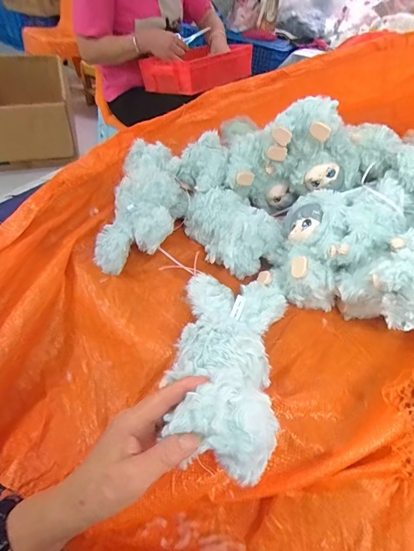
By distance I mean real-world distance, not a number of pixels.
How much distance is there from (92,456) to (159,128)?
489 mm

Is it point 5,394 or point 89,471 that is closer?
point 89,471

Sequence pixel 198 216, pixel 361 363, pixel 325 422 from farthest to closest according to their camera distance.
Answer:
pixel 198 216, pixel 361 363, pixel 325 422

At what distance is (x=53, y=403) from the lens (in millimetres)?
412

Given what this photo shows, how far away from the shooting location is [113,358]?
421 mm

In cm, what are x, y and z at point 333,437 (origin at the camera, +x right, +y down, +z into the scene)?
(12.5, 15.9, 34.5)

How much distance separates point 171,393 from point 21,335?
23.6cm

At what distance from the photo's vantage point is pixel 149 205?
1.526 feet

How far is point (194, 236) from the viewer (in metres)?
0.519

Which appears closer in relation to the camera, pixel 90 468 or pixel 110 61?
pixel 90 468

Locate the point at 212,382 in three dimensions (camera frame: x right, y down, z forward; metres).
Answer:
(0.004, 0.086, 0.283)

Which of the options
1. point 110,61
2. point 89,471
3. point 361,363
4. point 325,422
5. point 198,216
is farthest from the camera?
point 110,61

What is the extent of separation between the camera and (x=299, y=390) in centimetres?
36.2

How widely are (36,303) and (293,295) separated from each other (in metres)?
0.319

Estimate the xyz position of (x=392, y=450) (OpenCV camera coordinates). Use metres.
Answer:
(0.161, 0.152, 0.305)

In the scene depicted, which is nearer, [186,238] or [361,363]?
[361,363]

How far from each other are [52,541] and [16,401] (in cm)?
20.8

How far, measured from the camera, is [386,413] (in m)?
0.320

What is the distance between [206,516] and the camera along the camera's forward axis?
14.78 inches

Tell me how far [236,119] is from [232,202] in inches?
8.25

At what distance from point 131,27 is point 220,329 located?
1281 mm

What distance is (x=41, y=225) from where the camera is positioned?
47.7 cm

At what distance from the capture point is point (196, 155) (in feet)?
1.718
